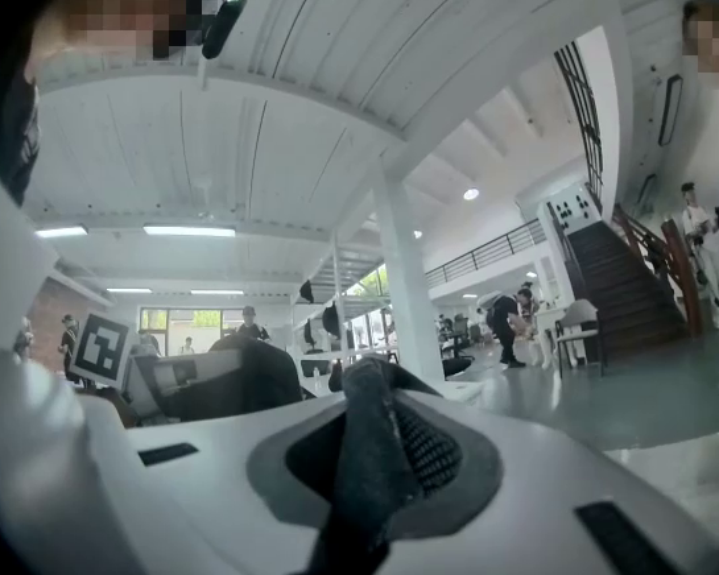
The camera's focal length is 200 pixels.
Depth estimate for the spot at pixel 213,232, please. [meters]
2.122
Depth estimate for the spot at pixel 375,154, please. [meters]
1.887
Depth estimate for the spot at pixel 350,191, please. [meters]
2.405
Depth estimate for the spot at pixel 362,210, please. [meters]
2.353
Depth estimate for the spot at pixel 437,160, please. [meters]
5.687
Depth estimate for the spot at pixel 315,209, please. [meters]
2.647
